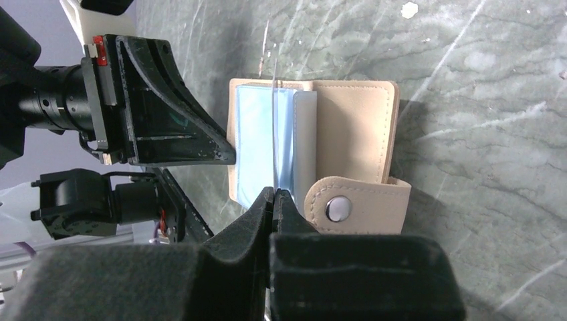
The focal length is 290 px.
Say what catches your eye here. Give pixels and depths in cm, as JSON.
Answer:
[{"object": "blue card", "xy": [257, 140], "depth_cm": 20.6}, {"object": "open card holder", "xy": [353, 130], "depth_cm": 13.9}]

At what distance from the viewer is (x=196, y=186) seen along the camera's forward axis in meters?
0.358

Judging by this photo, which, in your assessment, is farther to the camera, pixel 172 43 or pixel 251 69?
pixel 172 43

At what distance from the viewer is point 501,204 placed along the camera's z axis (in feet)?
0.342

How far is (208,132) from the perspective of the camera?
235 millimetres

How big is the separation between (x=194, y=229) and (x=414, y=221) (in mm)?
302

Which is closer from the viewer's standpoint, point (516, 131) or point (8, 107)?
point (516, 131)

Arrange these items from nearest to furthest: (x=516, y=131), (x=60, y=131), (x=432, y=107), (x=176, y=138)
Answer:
(x=516, y=131)
(x=432, y=107)
(x=176, y=138)
(x=60, y=131)

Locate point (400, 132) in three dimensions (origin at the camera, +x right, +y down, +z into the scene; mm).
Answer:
(52, -12, 135)

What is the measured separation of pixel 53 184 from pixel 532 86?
18.60 inches

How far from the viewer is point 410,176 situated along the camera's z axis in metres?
0.132

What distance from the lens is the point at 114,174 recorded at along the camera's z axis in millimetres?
434

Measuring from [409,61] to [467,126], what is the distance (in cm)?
3.9

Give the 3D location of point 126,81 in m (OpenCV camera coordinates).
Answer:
(-0.122, -0.058, 0.217)

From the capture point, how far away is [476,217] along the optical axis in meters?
0.111

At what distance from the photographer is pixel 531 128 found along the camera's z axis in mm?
96

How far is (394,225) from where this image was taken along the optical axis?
0.124 meters

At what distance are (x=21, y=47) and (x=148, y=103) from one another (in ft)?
0.323
